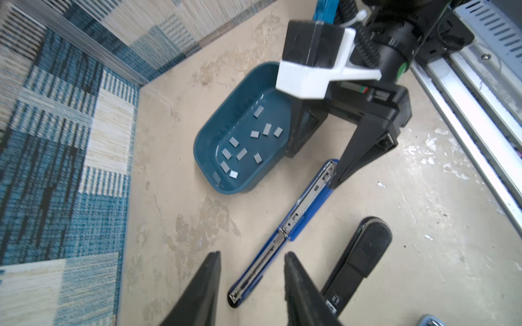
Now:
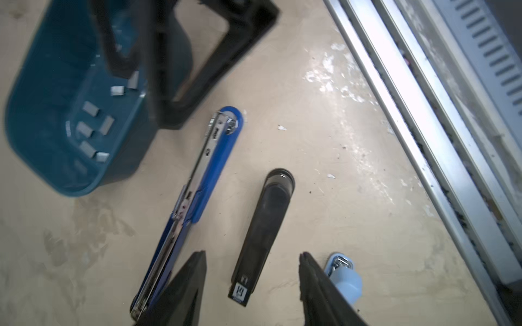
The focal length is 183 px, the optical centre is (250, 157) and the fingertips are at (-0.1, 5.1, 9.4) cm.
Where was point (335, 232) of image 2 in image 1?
[430, 293]
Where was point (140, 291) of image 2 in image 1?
[238, 282]
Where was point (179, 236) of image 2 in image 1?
[279, 246]
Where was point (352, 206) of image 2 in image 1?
[452, 273]
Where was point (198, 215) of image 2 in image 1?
[295, 235]
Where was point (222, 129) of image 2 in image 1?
[331, 174]
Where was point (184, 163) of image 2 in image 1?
[290, 192]
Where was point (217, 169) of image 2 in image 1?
[318, 203]
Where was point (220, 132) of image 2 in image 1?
[329, 176]
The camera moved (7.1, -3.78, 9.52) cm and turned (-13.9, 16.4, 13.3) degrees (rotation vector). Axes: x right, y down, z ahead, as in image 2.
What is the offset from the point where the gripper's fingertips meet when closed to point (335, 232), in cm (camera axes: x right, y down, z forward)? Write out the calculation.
In image 1: (430, 293)
Lens distortion: small, but non-square pixels can throw off triangulation
Depth by eye ≈ 22.1 cm
Right of the camera ≈ 10.2 cm
Down from the camera ≈ 8.5 cm
From the fingertips = (right, down, depth) - fingertips = (10.2, 8.5, 22.1) - (-0.1, 5.1, 9.4) = (10.3, 3.4, 12.7) cm
If I closed now, would that point be between the fingertips? no
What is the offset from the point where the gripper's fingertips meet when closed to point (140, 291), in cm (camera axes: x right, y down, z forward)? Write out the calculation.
In image 1: (238, 282)
Lens distortion: small
With the camera's turn undone = (238, 282) rotated by (13.9, -16.4, -13.3) degrees = (211, 234)
Parallax in x = 211 - 140 = 71 px
Pixels from centre = 211 - 250 = -39 px
Depth = (focal length * move right - pixels from centre * move ahead) / parallax = (183 * 7.1 - (-39) * 9.52) / 71 = (1299.3 - (-371.28)) / 71 = 1670.58 / 71 = 23.5 cm
Right of the camera ≈ -14.2 cm
Down from the camera ≈ 16.2 cm
From the fingertips = (right, down, depth) - fingertips = (-14.2, 16.2, 23.5) - (-0.1, 5.1, 9.4) = (-14.1, 11.1, 14.1) cm
If I closed now, would that point be between the fingertips? no
